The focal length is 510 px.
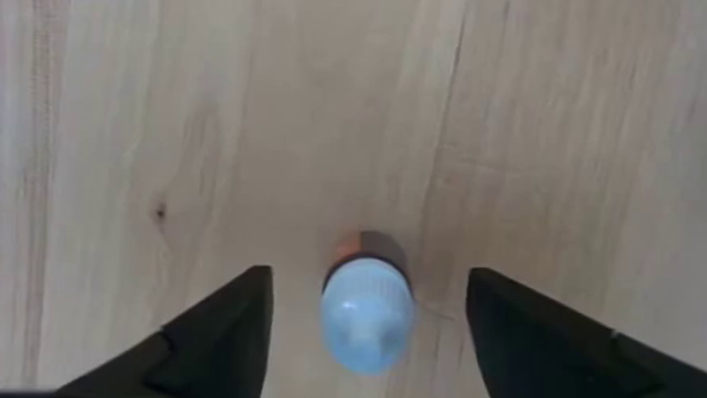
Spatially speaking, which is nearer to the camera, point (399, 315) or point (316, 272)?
point (399, 315)

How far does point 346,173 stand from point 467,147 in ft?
0.096

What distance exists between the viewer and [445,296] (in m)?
0.127

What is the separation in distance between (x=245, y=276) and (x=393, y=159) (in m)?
0.046

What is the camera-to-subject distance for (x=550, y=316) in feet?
0.266

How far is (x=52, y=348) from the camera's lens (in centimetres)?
13.4

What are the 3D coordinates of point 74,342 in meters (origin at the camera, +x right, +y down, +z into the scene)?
(-0.075, 0.039, 0.133)

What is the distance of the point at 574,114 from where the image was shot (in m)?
0.120

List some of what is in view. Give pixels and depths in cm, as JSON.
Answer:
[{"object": "white-capped dropper bottle", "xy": [366, 313], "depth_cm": 9.0}]

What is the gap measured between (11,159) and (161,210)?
42mm

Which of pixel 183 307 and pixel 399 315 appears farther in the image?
pixel 183 307

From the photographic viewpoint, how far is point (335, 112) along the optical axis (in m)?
0.122

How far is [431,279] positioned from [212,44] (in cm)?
7.8

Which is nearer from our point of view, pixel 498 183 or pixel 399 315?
pixel 399 315

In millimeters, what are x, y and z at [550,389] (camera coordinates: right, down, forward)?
(29, 28, 76)

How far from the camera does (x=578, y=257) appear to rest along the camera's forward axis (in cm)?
12.4

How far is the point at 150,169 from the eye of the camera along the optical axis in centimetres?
12.6

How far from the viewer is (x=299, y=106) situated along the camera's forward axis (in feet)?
0.401
